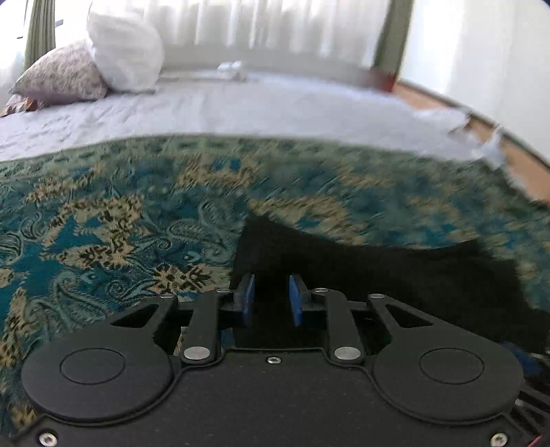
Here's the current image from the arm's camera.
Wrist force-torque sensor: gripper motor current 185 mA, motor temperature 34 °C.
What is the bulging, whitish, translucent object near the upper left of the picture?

A plastic bag

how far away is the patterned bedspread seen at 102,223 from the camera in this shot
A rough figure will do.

Maybe 23 centimetres.

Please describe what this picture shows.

The picture shows a black robotic gripper in front of a dark piece of cloth lying on a bed with a green and gold floral cover, with a pillow, a whitish bag and curtains in the background.

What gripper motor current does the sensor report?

The reported gripper motor current is 185 mA.

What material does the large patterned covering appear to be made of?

It appears to be made of woven or printed fabric.

